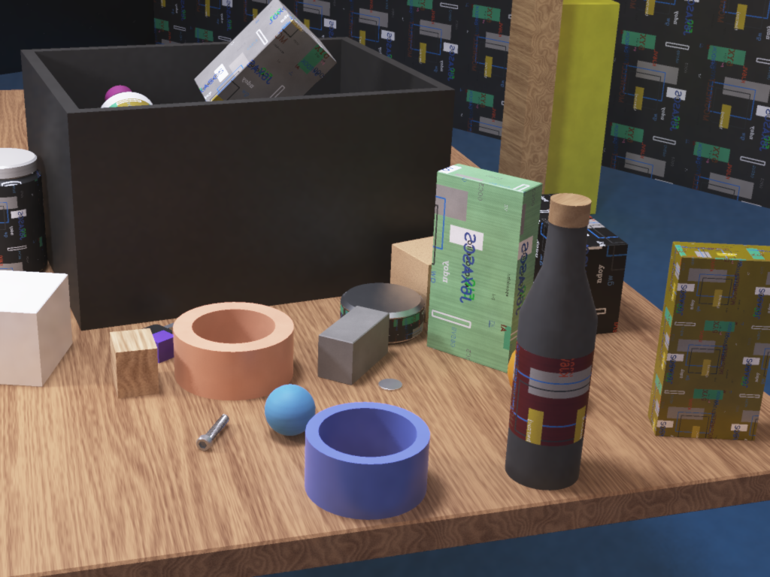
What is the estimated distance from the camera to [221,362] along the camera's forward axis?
102.1 centimetres

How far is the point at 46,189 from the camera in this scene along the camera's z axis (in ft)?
4.136

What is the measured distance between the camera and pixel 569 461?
3.004 feet

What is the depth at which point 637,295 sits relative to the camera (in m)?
1.301

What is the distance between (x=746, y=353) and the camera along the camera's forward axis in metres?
0.975

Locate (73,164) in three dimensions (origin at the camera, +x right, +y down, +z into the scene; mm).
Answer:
(-291, -116, 1092)

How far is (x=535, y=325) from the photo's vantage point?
2.868 feet

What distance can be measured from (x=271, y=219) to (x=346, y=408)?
0.324m

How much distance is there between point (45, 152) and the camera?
123.6cm

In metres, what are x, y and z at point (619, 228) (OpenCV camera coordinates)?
(0.676, -0.172, 3.357)

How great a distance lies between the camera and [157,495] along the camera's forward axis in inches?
35.05

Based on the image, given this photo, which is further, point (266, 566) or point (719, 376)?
point (719, 376)

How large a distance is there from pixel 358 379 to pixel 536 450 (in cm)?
22.8

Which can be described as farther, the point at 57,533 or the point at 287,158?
the point at 287,158

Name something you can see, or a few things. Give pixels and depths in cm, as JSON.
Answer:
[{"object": "block", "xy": [353, 345], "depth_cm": 105.5}, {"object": "can", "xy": [390, 302], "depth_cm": 116.5}]

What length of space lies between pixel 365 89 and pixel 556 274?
61.0cm

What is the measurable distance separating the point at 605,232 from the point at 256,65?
398mm

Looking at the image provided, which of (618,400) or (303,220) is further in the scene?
(303,220)
